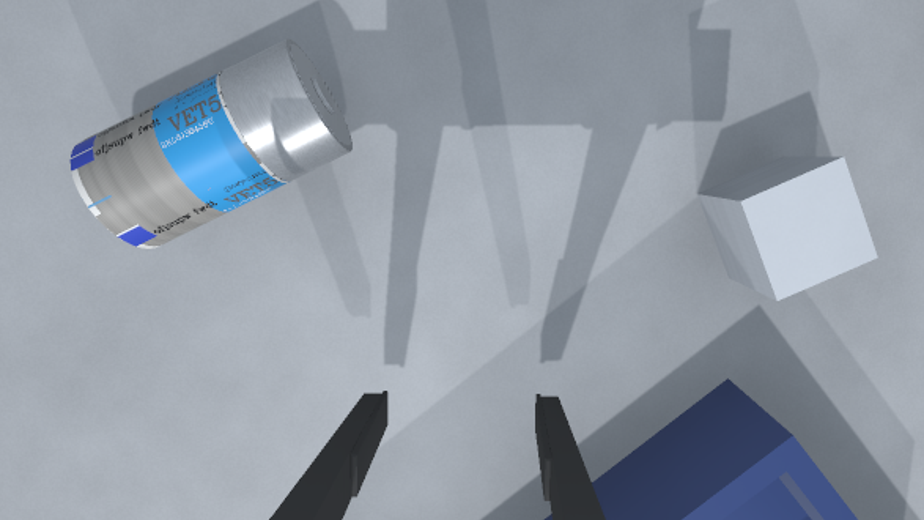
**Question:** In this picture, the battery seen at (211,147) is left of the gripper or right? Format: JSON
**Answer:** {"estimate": "left"}

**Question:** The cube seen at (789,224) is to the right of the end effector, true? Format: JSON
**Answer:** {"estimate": true}

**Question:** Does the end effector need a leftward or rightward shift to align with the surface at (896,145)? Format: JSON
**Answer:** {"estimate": "right"}

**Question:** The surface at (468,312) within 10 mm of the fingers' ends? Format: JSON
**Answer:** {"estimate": false}

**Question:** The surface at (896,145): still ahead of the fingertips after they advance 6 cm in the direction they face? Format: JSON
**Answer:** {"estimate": false}

